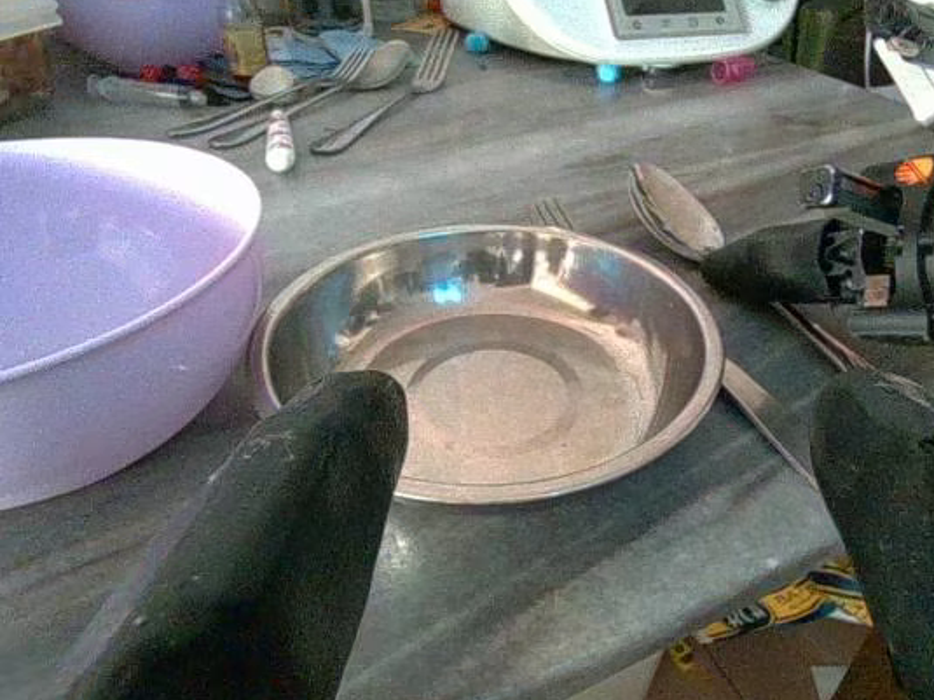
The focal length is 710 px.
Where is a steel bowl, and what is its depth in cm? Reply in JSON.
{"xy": [556, 358], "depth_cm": 25.3}
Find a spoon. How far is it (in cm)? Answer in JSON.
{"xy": [390, 58], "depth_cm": 51.6}
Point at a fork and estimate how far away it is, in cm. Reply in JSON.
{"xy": [428, 75], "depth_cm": 52.0}
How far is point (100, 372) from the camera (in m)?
0.15
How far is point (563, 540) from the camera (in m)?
0.19
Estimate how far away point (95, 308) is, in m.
0.23
